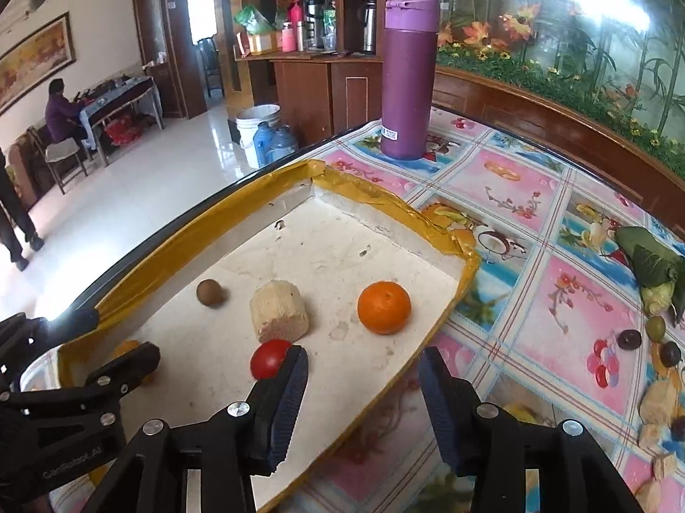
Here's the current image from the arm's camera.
Question: From the camera's view, to reach the brown ball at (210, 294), which way must the orange at (382, 303) travel horizontally?
Answer: left

Question: Is the orange at (382, 303) narrower than 2 centimeters or not?
Answer: no

Question: On screen, relative to the brown ball, is the tall purple flask up or down?
Answer: up

Question: Consider the brown ball. Is the tall purple flask to its right or its left in the image?
Answer: right

Question: Is the tall purple flask down or up from the orange at (382, 303), going by the image?
Answer: up

